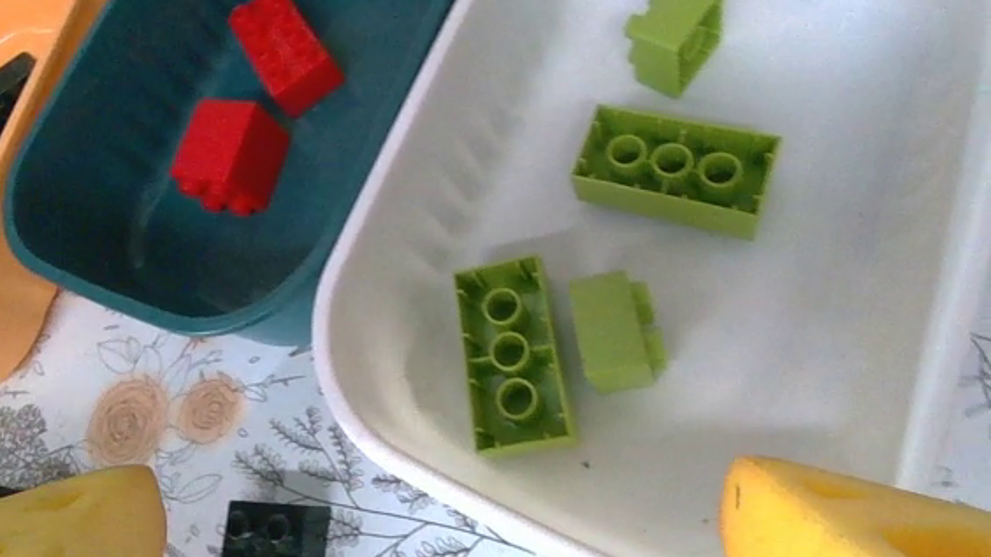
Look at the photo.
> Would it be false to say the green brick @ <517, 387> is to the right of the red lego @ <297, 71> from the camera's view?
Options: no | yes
no
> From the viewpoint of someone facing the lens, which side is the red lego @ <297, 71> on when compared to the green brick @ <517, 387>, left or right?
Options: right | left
right
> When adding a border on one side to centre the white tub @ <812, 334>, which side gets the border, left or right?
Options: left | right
right
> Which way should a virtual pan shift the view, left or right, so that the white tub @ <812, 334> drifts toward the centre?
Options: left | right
right
